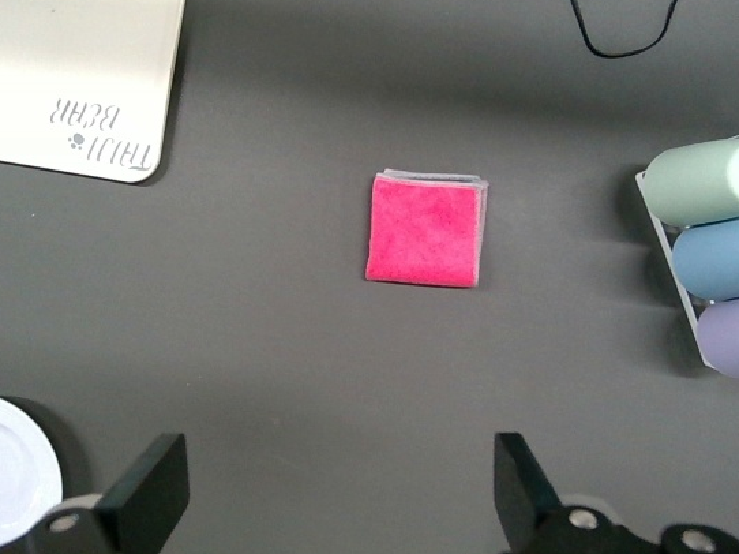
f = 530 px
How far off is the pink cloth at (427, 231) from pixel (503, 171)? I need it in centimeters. Roughly 10.8 cm
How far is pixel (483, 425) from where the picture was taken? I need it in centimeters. Roughly 59.7 cm
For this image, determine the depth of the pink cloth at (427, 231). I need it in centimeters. Roughly 57.5 cm
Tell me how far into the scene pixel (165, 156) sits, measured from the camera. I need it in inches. Roughly 23.9 in
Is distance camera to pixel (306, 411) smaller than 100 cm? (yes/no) Yes
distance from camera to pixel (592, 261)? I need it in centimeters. Roughly 57.8 cm
